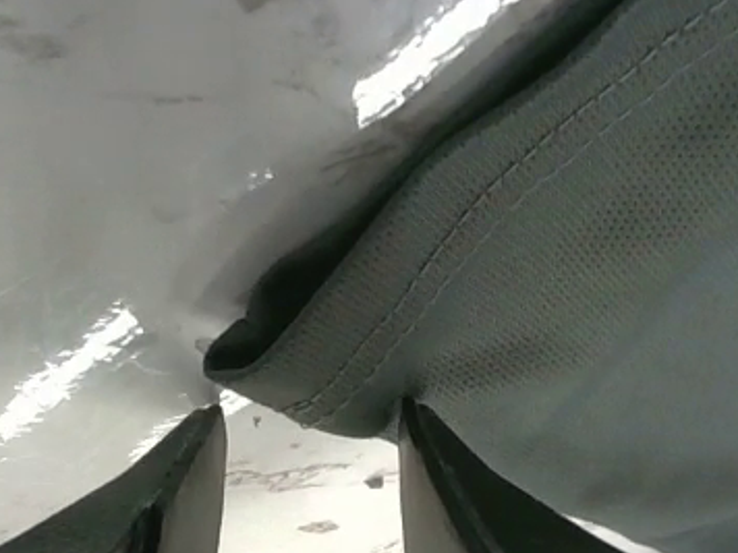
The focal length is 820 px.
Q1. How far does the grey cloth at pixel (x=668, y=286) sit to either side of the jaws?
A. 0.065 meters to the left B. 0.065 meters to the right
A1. B.

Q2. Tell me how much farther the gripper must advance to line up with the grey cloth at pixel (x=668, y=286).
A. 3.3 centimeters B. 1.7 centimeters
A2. B.

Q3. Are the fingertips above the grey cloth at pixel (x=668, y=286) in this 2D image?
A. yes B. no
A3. B.

